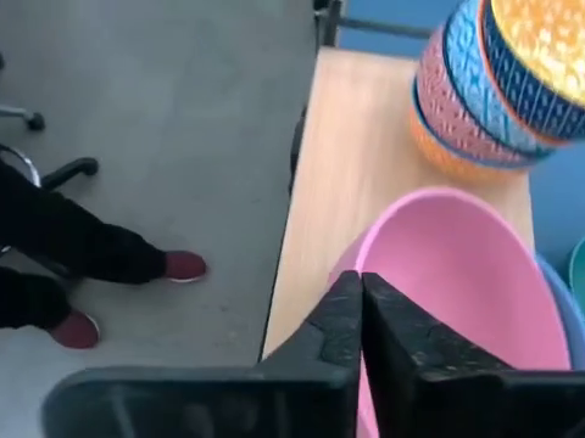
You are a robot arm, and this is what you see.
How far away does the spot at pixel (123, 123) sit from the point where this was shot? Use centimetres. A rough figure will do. approximately 140 centimetres
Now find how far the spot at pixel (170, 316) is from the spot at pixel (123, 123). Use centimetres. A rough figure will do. approximately 71 centimetres
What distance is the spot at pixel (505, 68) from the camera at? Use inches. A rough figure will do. approximately 8 inches
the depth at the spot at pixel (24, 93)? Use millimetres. approximately 1489 millimetres
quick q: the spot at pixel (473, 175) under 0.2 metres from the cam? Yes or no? no
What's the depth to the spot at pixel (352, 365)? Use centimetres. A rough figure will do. approximately 6 centimetres
